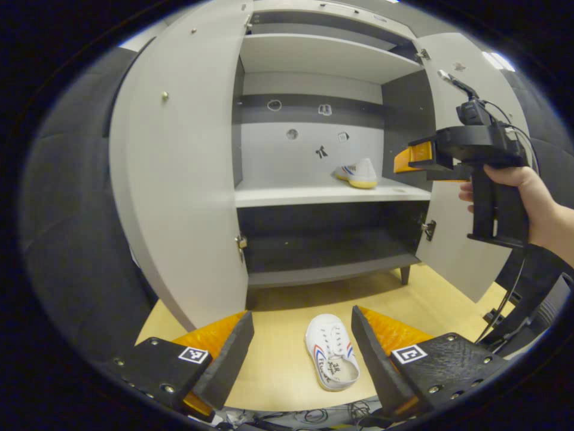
Relative to the camera, the floor shoe at (330, 352) sits at a depth of 26.7 cm.
As the crow flies, the floor shoe at (330, 352) to the spot at pixel (309, 118) is 71.5 cm.
Looking at the spot at pixel (356, 90) and the spot at pixel (408, 345), the one further back is the spot at pixel (356, 90).
Relative to the camera, the spot at pixel (252, 133) sits at a depth of 55.5 cm.
The vector from the spot at pixel (356, 90) to the spot at pixel (408, 345) has a length of 76.3 cm.
A straight line from the spot at pixel (252, 133) to the spot at pixel (359, 140) would be 36.6 cm long.
The distance separating the spot at pixel (288, 82) and the spot at pixel (353, 78) is roughly 24.0 cm.
